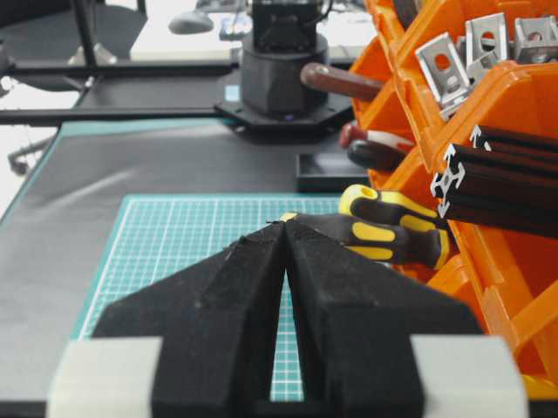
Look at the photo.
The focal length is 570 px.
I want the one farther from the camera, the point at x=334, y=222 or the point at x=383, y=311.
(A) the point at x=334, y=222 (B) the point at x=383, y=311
A
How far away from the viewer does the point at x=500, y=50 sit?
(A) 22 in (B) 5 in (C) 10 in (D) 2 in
C
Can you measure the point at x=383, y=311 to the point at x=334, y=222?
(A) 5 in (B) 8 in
B
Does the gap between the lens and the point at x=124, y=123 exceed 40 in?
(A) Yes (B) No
B
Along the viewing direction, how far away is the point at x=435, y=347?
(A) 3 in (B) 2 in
A
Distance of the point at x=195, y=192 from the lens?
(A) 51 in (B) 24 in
B
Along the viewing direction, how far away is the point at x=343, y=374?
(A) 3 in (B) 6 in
A
